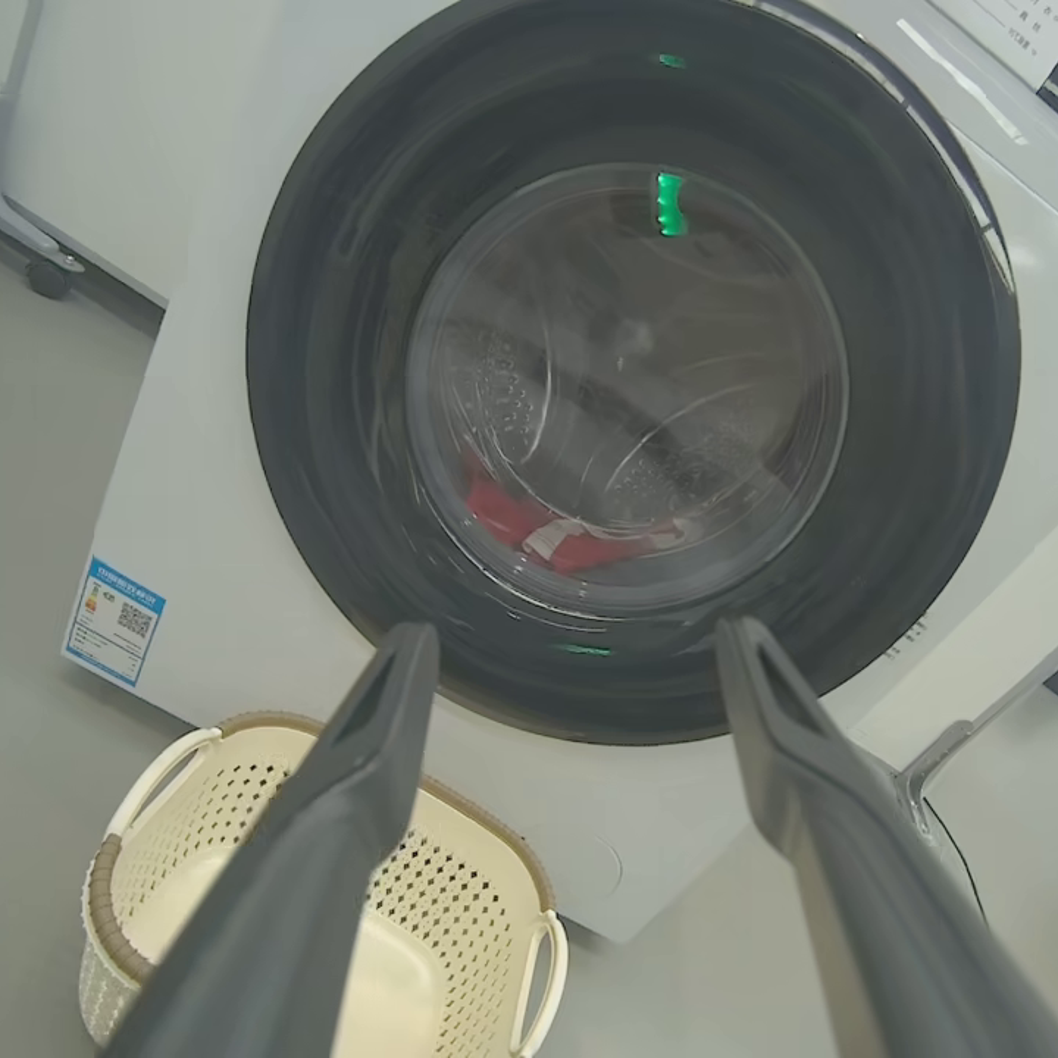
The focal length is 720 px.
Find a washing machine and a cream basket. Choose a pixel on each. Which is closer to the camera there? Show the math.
Washing machine: pixel (704, 299), depth ≈ 43.2 cm
Cream basket: pixel (463, 916), depth ≈ 51.3 cm
Compare the depths: 43.2 < 51.3
Closer: washing machine
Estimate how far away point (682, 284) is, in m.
0.432
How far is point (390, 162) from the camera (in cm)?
37.9
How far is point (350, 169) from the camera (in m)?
0.378
